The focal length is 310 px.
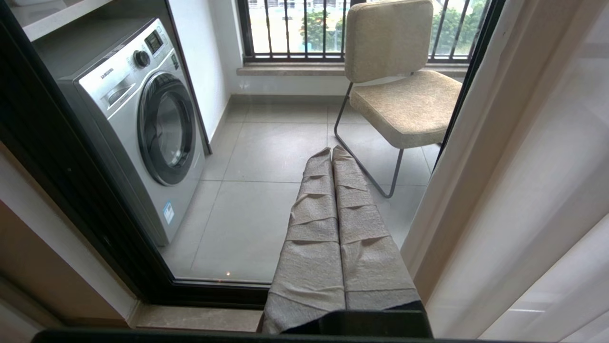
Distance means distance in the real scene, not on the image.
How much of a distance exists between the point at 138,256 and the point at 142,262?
0.132ft

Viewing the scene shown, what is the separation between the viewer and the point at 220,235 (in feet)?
4.716

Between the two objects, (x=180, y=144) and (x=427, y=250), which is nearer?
(x=427, y=250)

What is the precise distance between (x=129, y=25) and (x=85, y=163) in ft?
2.299

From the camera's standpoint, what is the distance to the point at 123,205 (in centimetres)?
89.0

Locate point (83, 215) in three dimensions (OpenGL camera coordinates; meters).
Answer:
(-0.634, -0.107, -0.853)

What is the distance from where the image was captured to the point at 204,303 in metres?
1.188

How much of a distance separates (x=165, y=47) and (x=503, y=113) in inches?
51.48

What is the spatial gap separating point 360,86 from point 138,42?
1.044 meters

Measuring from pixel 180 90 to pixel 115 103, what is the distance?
40.4cm

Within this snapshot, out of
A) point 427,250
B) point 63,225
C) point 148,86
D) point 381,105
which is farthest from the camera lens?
point 381,105

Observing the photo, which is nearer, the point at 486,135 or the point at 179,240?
the point at 486,135

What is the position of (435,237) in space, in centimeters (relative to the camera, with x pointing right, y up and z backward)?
(22.1, -10.6, -52.9)

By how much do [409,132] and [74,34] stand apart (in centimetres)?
134.4

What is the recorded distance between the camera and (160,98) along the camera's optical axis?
1.188m

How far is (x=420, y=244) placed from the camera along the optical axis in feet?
1.843

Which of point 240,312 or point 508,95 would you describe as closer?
point 508,95

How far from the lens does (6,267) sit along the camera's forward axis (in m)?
0.821

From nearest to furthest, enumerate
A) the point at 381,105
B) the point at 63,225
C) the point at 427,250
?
1. the point at 427,250
2. the point at 63,225
3. the point at 381,105

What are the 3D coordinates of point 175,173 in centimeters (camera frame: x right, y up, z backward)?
(-57.9, 1.3, -133.3)

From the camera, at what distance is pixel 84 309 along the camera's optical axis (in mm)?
1026

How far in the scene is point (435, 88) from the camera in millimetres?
1601

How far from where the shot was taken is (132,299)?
111.8 centimetres
